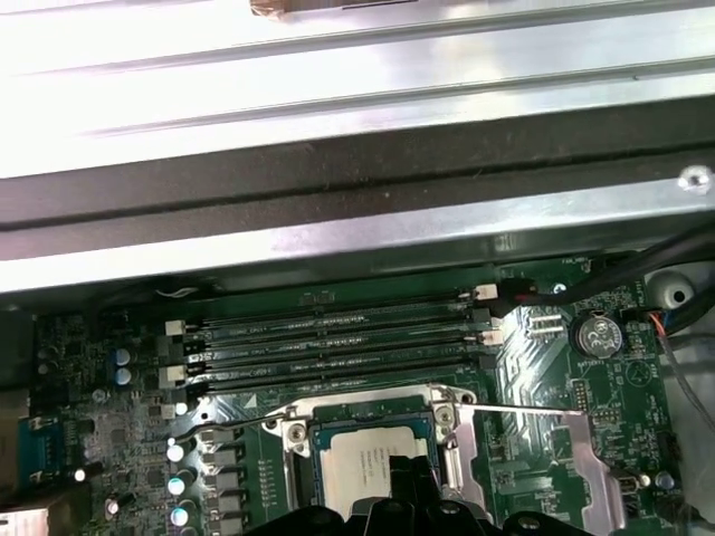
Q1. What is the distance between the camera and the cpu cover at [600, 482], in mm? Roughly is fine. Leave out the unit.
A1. 155

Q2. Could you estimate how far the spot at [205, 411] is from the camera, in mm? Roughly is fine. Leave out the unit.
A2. 212

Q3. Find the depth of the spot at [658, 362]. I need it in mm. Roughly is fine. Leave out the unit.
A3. 213

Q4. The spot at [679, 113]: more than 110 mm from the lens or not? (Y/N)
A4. N

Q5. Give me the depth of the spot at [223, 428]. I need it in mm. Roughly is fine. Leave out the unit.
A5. 205

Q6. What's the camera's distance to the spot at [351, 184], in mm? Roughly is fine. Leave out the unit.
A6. 70

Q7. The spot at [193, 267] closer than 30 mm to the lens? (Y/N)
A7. N

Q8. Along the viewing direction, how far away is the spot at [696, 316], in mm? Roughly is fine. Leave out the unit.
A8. 225

